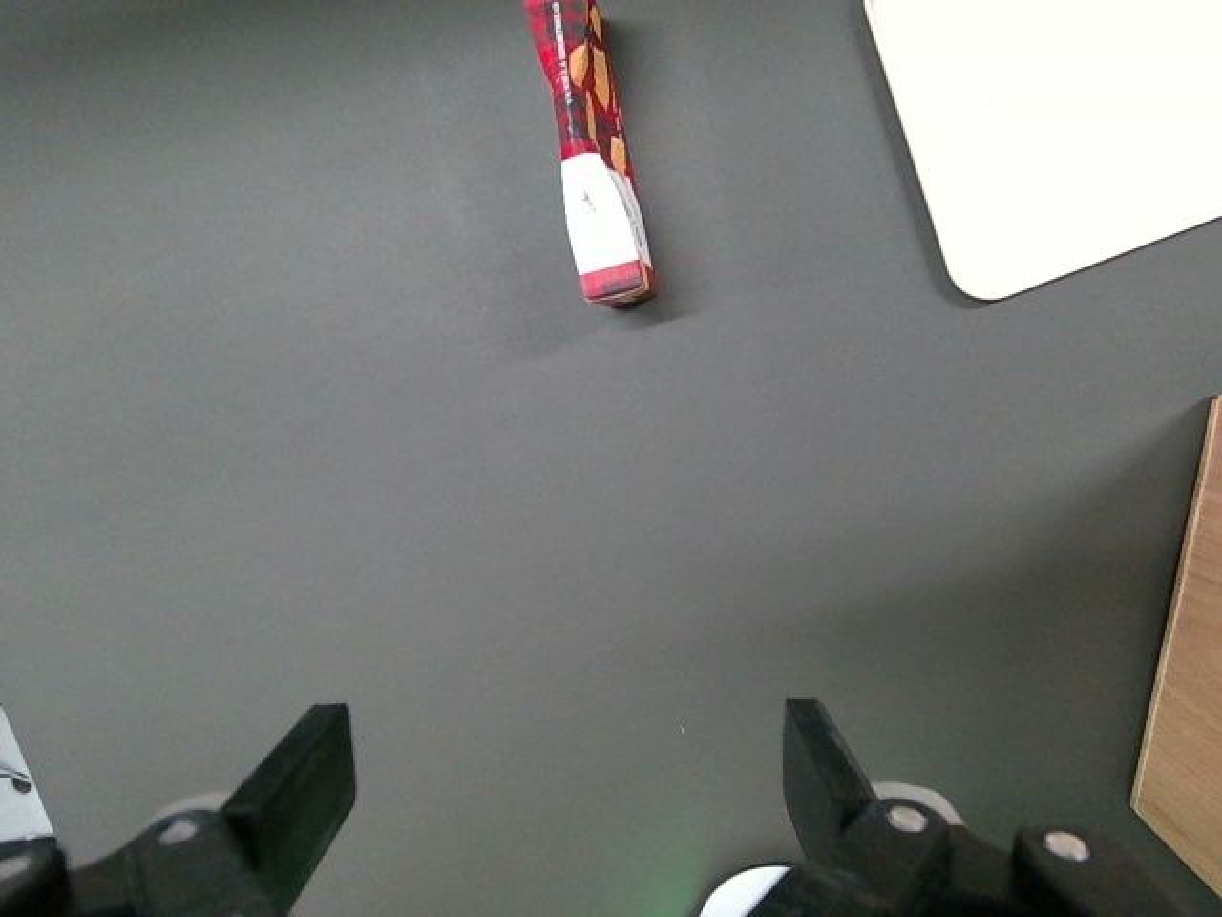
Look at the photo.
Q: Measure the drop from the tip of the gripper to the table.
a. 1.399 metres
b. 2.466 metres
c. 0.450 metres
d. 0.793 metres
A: c
